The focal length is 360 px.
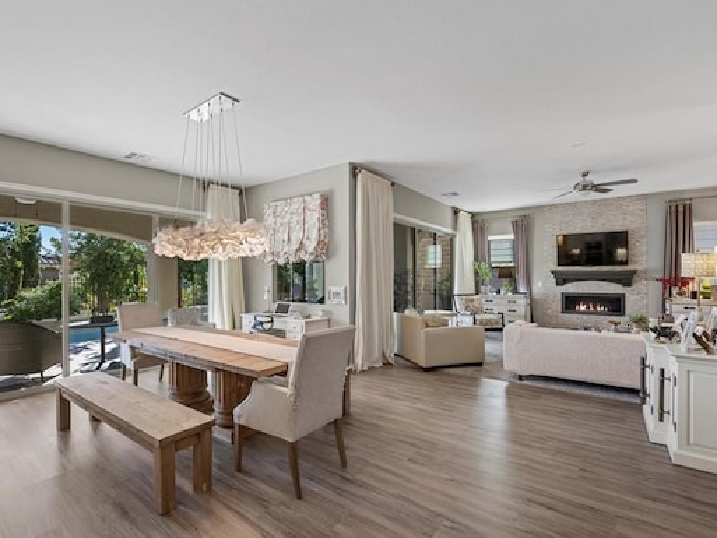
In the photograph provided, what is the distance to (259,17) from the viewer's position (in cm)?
208

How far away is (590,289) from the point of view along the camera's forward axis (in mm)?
8113

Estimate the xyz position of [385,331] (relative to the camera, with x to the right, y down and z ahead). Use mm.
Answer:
(369, 935, 5422)

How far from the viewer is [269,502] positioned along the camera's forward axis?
210cm

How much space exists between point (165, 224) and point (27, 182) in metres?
1.69

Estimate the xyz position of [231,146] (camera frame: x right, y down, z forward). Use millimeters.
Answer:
(-1520, -1457, 4161)

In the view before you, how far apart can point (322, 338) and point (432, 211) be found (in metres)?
5.88

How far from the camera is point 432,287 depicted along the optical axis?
8210 mm

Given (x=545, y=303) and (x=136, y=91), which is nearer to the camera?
(x=136, y=91)

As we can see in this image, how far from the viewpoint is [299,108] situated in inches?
129

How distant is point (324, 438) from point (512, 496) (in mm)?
1416

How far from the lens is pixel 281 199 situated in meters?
5.66

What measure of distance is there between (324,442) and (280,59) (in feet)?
9.58

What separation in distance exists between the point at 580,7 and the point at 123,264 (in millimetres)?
5309

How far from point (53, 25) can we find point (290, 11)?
143cm

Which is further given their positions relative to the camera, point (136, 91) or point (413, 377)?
point (413, 377)

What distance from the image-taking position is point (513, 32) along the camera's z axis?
234 centimetres

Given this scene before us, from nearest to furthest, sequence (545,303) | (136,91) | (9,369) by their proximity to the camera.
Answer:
(136,91) → (9,369) → (545,303)

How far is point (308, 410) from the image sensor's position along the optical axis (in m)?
2.28

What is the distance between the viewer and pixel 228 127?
3.64 m

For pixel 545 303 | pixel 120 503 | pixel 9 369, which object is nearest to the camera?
pixel 120 503

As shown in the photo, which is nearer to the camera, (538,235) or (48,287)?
(48,287)

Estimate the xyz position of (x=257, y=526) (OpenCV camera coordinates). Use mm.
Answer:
(-547, 1379, 1898)
